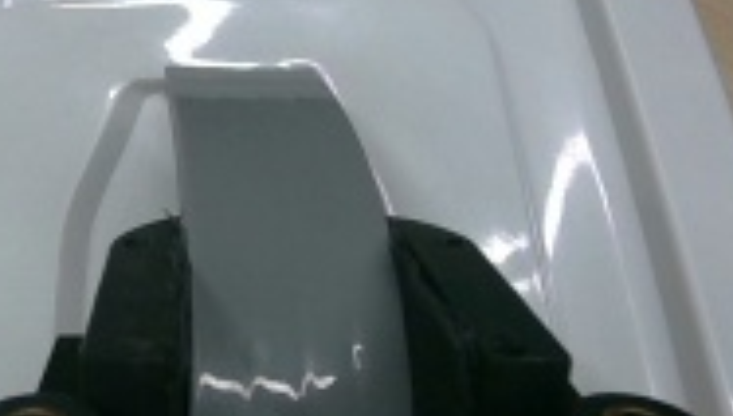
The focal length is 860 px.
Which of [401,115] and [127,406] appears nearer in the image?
[127,406]

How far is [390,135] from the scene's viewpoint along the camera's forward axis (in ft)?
0.654

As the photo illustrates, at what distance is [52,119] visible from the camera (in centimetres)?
19.1

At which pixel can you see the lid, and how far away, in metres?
[593, 56], 0.212 metres

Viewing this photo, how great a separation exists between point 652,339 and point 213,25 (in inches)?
4.71

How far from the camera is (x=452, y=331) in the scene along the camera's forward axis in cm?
8.3

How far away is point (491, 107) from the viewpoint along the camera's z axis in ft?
0.674

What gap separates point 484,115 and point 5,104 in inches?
4.39

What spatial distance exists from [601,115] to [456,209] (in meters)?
0.041

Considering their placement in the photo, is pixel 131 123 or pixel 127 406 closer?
pixel 127 406

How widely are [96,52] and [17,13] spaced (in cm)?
2.3

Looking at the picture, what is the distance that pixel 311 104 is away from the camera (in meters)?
0.139

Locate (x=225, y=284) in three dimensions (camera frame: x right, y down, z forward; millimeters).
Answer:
(-16, 8, 93)

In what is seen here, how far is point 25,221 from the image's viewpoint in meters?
0.180

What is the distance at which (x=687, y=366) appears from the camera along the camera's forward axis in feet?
0.579

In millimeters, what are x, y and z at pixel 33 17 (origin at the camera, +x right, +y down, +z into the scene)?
(-82, -47, 201)

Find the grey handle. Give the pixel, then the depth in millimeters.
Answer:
(284, 272), 95 millimeters

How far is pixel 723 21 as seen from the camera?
0.336 metres

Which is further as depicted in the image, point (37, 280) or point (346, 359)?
point (37, 280)
